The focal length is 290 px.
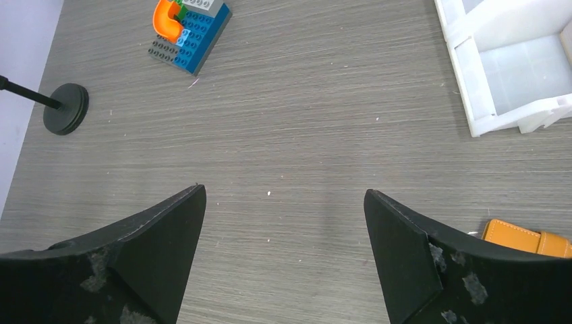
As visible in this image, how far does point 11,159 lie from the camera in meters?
0.615

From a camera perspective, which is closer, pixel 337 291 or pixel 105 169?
pixel 337 291

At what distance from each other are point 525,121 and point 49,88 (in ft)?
2.745

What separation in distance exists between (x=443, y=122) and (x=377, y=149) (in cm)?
8.2

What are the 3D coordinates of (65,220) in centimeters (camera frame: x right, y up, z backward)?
(-39.8, -10.2, -51.7)

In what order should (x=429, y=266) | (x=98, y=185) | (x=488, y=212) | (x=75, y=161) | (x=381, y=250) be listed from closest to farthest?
1. (x=429, y=266)
2. (x=381, y=250)
3. (x=488, y=212)
4. (x=98, y=185)
5. (x=75, y=161)

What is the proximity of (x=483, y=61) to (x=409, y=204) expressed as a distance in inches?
7.59

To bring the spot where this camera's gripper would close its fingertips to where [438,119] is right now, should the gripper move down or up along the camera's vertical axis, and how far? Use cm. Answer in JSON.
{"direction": "up", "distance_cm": 6.9}

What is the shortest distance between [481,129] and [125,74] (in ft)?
1.939

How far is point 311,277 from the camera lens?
354 millimetres

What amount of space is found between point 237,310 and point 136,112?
379 mm

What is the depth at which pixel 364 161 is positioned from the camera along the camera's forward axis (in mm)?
366

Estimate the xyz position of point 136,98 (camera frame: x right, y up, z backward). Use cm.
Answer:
(-27.7, 11.9, -53.1)

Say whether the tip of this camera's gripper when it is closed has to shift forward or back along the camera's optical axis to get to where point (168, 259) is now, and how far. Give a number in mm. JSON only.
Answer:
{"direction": "back", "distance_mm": 42}

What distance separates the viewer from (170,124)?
0.488m

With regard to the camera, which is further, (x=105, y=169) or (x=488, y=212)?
(x=105, y=169)

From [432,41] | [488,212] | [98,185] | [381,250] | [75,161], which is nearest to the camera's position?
[381,250]

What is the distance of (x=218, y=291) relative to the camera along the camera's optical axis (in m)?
0.390

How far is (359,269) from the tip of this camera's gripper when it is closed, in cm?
23.3

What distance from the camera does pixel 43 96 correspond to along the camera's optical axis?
0.543 m

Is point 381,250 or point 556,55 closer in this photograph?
point 381,250

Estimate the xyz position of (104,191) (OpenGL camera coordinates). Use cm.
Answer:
(-31.9, -4.9, -50.2)

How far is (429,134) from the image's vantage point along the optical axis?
0.348m

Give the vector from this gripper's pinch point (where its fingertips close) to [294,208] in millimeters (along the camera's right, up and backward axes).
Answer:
(12, -42, -232)

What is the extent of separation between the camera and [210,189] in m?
0.431

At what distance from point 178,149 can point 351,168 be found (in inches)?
10.93

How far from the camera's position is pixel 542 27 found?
1.023ft
